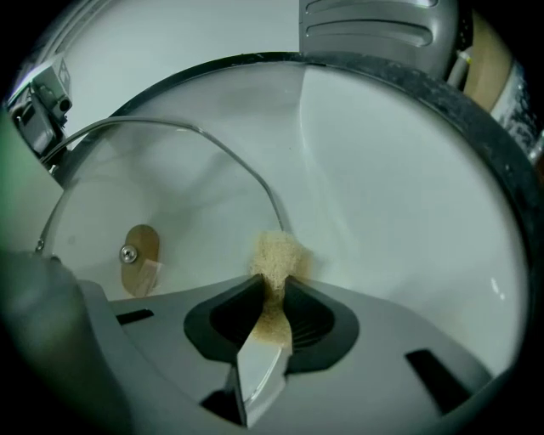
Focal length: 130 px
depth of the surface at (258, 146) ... 16 cm
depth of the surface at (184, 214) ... 14 cm
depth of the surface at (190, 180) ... 15 cm
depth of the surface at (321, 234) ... 15 cm
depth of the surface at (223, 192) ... 16 cm
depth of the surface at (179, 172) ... 15 cm
